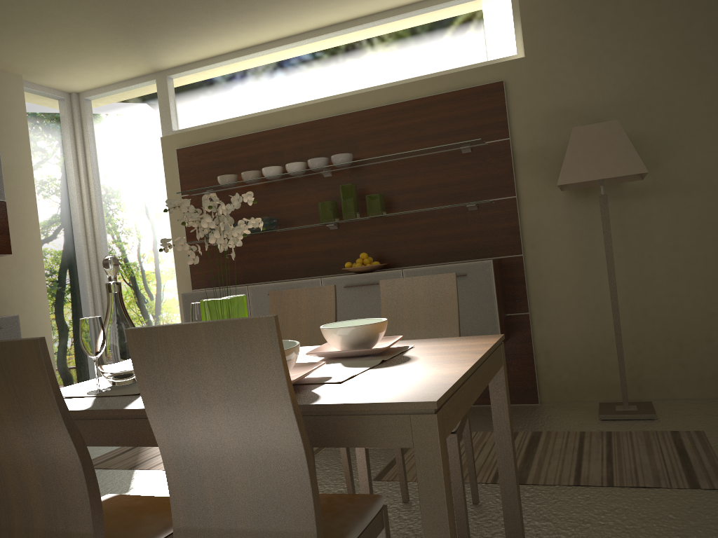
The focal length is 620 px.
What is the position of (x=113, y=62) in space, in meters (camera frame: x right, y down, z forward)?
(-2.04, -1.71, 5.16)

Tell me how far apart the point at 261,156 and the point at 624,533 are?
12.3ft

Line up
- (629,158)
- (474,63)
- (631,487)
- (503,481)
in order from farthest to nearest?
(474,63) > (629,158) > (631,487) > (503,481)

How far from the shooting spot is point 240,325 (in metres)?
1.24

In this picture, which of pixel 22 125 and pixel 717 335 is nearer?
pixel 717 335

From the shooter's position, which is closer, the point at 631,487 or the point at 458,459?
the point at 458,459

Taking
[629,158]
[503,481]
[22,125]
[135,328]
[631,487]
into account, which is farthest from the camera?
[22,125]

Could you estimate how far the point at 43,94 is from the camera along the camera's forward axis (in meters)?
5.54

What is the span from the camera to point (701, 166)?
12.8 ft

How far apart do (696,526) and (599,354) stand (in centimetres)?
196

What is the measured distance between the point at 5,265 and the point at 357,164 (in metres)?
2.88

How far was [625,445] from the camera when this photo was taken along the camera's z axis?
10.7 ft

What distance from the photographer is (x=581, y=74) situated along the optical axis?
13.6 feet

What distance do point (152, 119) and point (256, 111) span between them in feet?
3.51

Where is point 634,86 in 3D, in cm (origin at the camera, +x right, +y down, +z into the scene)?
(179, -118, 403)

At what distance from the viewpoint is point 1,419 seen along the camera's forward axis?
1.46 meters

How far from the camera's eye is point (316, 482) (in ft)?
4.35

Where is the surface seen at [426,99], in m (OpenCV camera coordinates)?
(0.49, -1.22, 4.49)

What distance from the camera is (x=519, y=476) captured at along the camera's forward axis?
2.99 meters

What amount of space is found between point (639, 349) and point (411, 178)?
1.95m

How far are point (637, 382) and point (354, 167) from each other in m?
2.48

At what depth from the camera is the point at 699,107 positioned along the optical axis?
3901 mm

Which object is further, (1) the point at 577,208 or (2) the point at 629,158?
(1) the point at 577,208
